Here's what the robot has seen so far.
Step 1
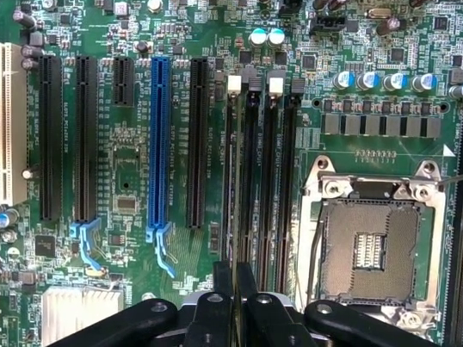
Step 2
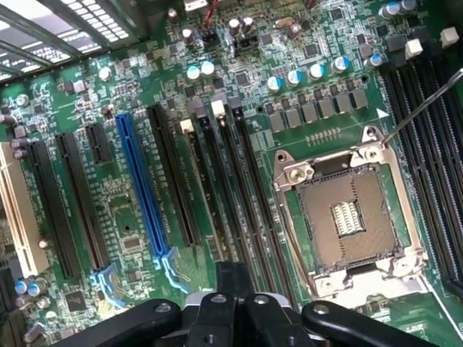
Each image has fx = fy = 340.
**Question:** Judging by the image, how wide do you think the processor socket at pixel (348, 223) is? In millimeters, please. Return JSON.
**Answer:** {"value_mm": 78}

